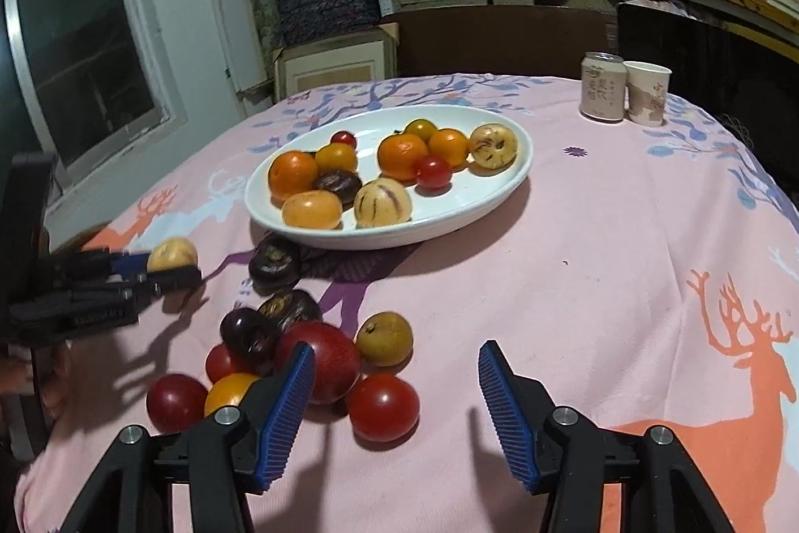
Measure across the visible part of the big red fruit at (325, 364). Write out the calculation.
Real size ≈ 3.9 cm
Endpoints: (291, 327), (349, 391)
Apparent size = √((349 - 291)² + (391 - 327)²) = 86 px
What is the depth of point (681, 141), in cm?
31.3
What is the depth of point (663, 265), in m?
0.181
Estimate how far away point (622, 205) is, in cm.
24.0
